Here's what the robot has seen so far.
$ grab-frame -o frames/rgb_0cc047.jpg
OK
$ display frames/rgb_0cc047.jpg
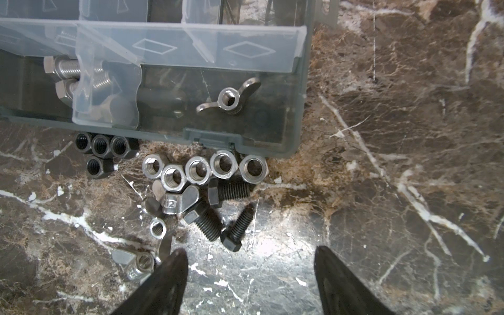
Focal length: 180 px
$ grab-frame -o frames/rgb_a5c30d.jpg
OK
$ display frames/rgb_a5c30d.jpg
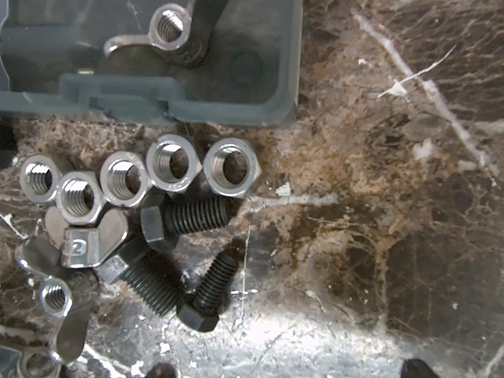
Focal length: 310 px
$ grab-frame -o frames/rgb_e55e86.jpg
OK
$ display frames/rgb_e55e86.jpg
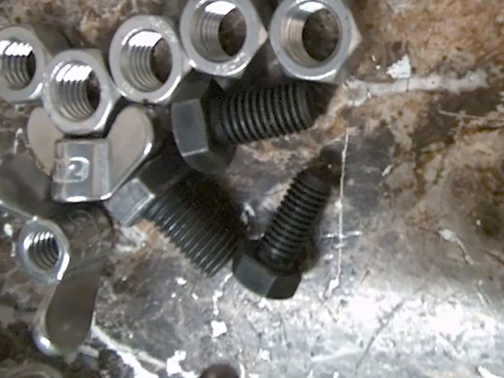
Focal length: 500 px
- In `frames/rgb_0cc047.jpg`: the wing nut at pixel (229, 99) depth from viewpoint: 15 cm
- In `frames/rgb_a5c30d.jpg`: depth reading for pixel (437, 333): 12 cm
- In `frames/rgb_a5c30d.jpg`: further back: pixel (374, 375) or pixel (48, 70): Pixel (48, 70)
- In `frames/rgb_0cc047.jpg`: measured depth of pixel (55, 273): 20 cm
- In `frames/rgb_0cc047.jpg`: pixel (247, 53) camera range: 13 cm
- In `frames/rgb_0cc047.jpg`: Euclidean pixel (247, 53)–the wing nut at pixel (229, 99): 4 cm
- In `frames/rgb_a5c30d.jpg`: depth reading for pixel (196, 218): 14 cm
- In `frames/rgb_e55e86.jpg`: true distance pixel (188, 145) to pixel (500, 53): 8 cm
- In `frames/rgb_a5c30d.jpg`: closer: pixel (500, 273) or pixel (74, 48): Pixel (500, 273)
